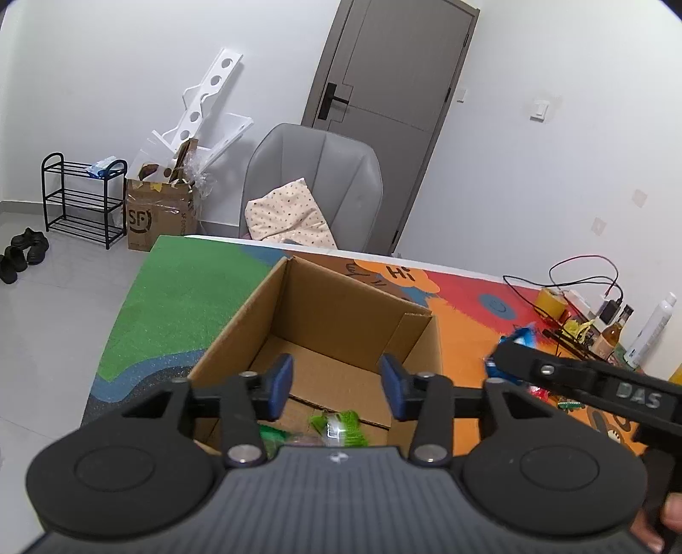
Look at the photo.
The surface at (555,251) and the surface at (495,284) differ in depth, and the closer of them is the surface at (495,284).
The surface at (460,327) and the surface at (95,226) differ in depth, and the closer of them is the surface at (460,327).
The surface at (497,49) and the surface at (468,343) differ in depth, and the closer of them is the surface at (468,343).
Looking through the camera, the surface at (416,289) is about 564 millimetres away.
As the crow flies, the surface at (416,289) to the surface at (555,251) is 868 millimetres.
